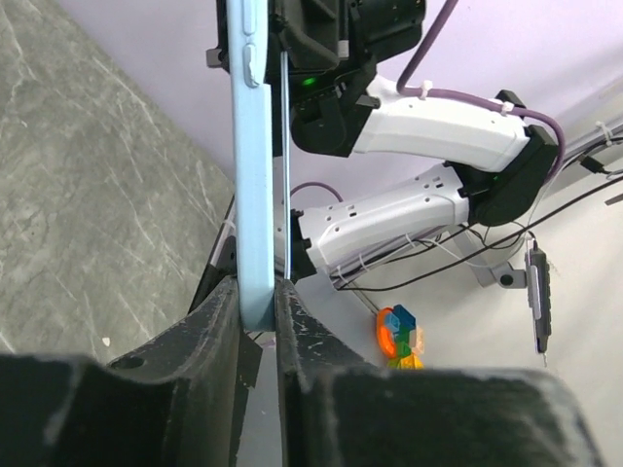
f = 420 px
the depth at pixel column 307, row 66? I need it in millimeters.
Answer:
about 214mm
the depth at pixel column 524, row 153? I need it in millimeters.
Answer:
about 436mm
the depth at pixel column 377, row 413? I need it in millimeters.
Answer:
about 32mm
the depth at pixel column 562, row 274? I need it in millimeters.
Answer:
about 1140mm
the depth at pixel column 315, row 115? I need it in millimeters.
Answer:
about 336mm
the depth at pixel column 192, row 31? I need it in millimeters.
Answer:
about 660mm
